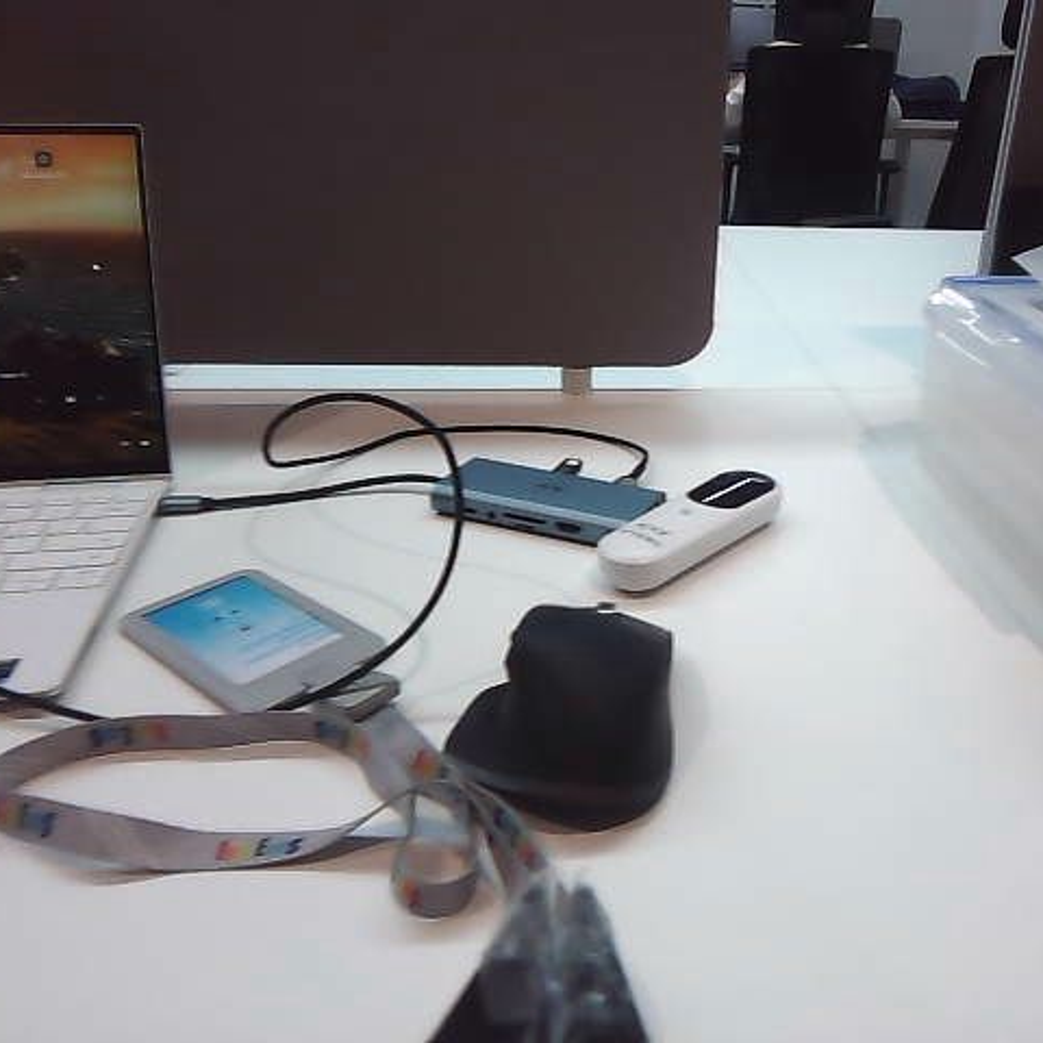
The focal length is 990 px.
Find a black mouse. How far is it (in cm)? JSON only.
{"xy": [568, 713], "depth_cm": 34.1}
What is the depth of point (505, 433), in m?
0.67
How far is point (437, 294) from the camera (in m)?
0.70
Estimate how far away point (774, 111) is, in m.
3.18
